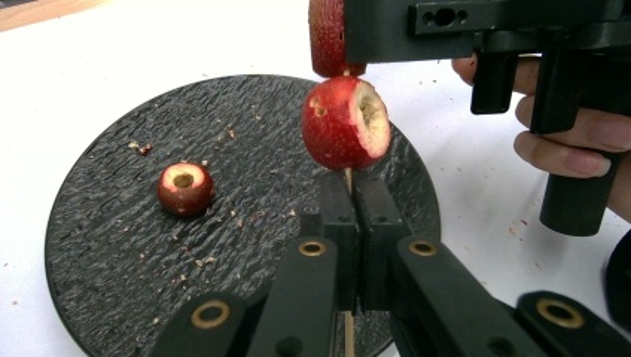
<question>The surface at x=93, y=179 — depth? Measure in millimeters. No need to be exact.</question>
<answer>180</answer>
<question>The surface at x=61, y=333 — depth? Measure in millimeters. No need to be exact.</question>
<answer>151</answer>
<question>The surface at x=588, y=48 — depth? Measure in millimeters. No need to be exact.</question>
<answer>101</answer>
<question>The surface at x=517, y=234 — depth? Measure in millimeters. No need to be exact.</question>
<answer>207</answer>
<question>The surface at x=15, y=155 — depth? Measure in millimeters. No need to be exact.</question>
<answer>210</answer>
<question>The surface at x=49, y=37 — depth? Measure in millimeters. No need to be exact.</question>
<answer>290</answer>
